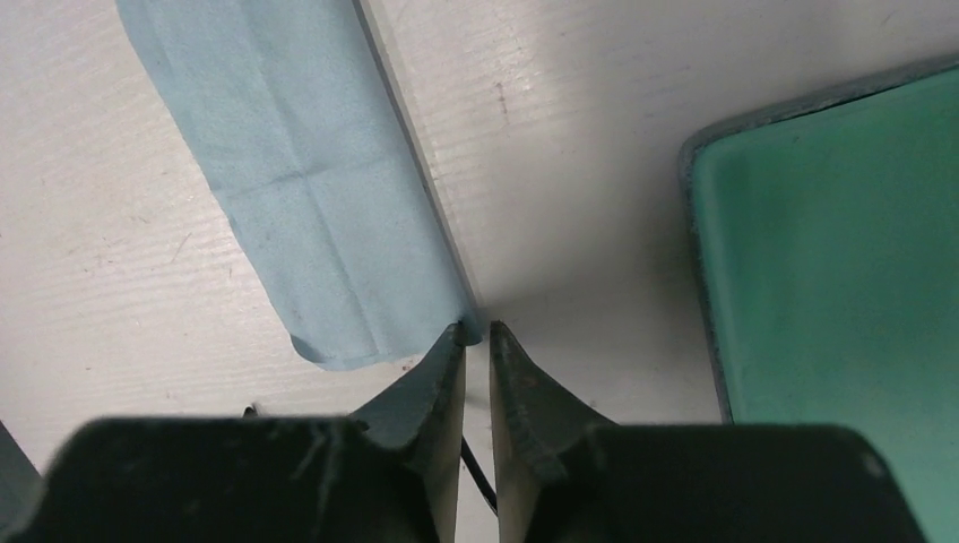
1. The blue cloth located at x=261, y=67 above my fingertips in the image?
yes
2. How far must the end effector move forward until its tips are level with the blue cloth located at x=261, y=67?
5.2 centimetres
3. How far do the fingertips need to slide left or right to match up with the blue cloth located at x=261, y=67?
left 6.0 centimetres
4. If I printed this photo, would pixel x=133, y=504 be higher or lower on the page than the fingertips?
lower
